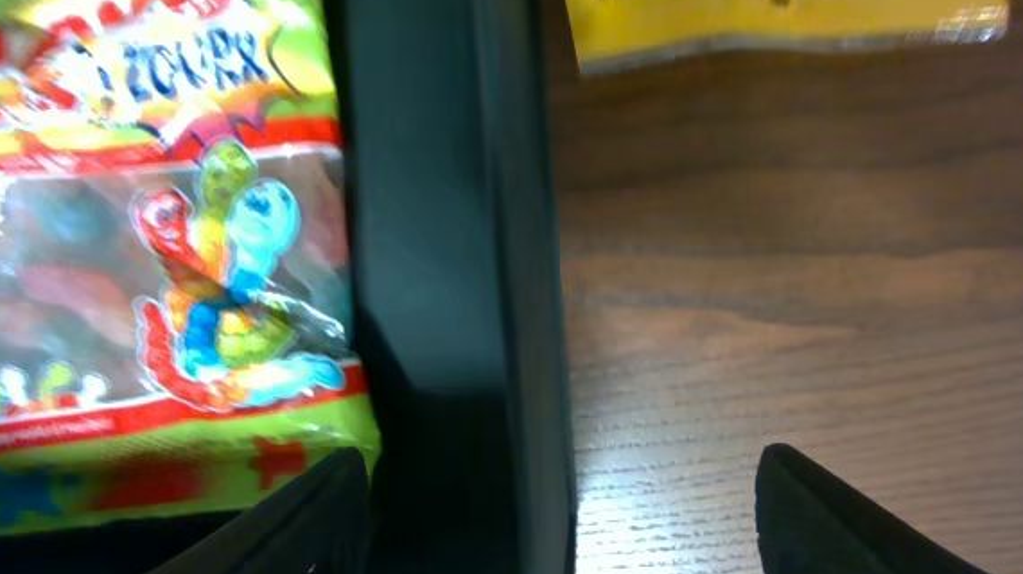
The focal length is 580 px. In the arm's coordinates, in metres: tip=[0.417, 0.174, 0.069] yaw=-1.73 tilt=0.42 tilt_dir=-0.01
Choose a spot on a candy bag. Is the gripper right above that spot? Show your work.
Candy bag: pixel (657, 9)
Going straight down, the gripper lands at: (571, 397)
Gap right in the image ≈ 0.021 m
Gap up in the image ≈ 0.101 m
Image right, in the arm's axes = (cos(yaw), sin(yaw)) = (cos(-1.73), sin(-1.73)) = (-0.159, -0.987)
Image up, in the arm's axes = (-sin(yaw), cos(yaw)) = (0.987, -0.159)
Move = gap right · image right + gap up · image up = 0.021 · (-0.159, -0.987) + 0.101 · (0.987, -0.159) = (0.096, -0.037) m
Goal = tip + move = (0.417, 0.174) + (0.096, -0.037) = (0.513, 0.137) m
Distance to move = √(0.096² + (-0.037)²) = 0.103 m
Lined up (within 0.02 m)? 0.103 ≥ 0.02, so no
